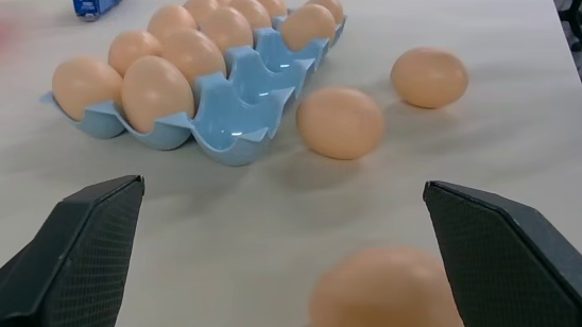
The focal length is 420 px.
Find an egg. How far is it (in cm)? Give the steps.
Location: (86, 83)
Edge pixels: (56, 98), (116, 71)
Apparent size = √((116 - 56)² + (98 - 71)²) = 66 px
True size ≈ 3.8 cm
Depth = focal length · true size / apparent size = 420 · 3.8 / 66 = 24.2 cm
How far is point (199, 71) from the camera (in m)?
0.253
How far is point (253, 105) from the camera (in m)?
0.243
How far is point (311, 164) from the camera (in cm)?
23.1
